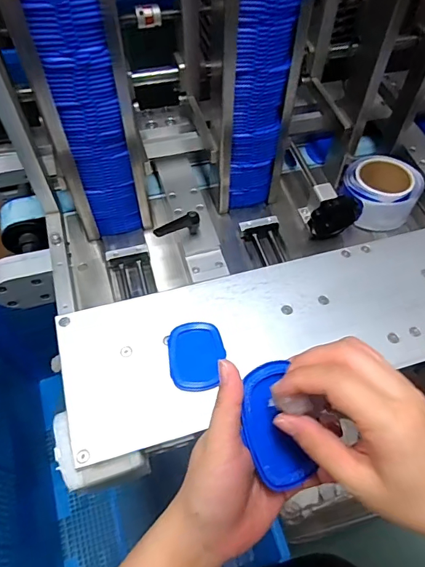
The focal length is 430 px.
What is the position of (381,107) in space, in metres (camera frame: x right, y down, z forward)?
(0.267, -0.277, 0.676)

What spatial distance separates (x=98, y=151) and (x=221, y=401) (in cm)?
37.1

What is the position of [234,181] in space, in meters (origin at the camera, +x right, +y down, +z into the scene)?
(0.032, -0.147, 0.628)

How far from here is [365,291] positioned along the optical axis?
545 millimetres

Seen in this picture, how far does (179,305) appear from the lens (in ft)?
1.755

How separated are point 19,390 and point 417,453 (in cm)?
114.3

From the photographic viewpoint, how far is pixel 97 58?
0.433 m

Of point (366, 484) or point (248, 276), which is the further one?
point (248, 276)

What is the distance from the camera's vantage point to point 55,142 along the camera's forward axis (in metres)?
0.499

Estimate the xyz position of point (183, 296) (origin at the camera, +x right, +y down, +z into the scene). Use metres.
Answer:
(-0.036, 0.017, 0.544)

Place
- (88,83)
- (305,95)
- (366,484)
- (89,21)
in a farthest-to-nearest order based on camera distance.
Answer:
(305,95), (88,83), (89,21), (366,484)

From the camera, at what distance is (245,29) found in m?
0.450

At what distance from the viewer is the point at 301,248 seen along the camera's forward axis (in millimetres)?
669

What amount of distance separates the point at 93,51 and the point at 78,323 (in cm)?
28.9

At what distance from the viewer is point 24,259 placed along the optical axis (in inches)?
25.14

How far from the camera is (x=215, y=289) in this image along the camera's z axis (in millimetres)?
547

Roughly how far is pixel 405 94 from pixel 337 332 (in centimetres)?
37.7

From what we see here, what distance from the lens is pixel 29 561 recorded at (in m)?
0.972

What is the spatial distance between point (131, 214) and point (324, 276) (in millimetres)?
287

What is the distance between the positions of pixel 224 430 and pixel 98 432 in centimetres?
23.3

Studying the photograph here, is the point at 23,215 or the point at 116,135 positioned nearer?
the point at 116,135

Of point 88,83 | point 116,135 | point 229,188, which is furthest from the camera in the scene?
point 229,188
